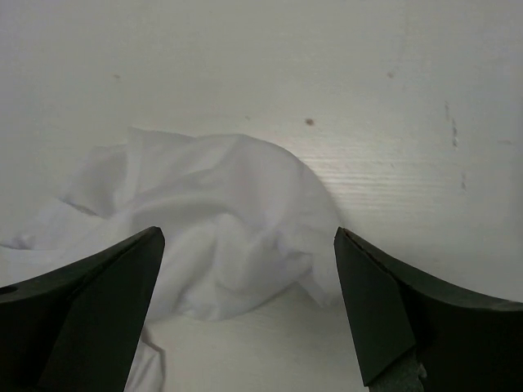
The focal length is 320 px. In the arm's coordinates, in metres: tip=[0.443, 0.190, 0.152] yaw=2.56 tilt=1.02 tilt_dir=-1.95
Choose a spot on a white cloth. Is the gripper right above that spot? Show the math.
White cloth: at (248, 220)
Going straight down, the gripper lands at: (301, 235)
Error right in the image ≈ -0.047 m
Error up in the image ≈ 0.013 m
Image right, in the arm's axes = (cos(yaw), sin(yaw)) = (cos(2.56), sin(2.56)) = (-0.836, 0.549)
Image up, in the arm's axes = (-sin(yaw), cos(yaw)) = (-0.549, -0.836)
Move = error right × image right + error up × image up = -0.047 × (-0.836, 0.549) + 0.013 × (-0.549, -0.836) = (0.032, -0.037) m
Goal = tip + move = (0.443, 0.190) + (0.032, -0.037) = (0.475, 0.153) m
Length of the move = √(0.032² + (-0.037)²) = 0.049 m
Lined up (within 0.02 m)? 0.049 ≥ 0.02, so no
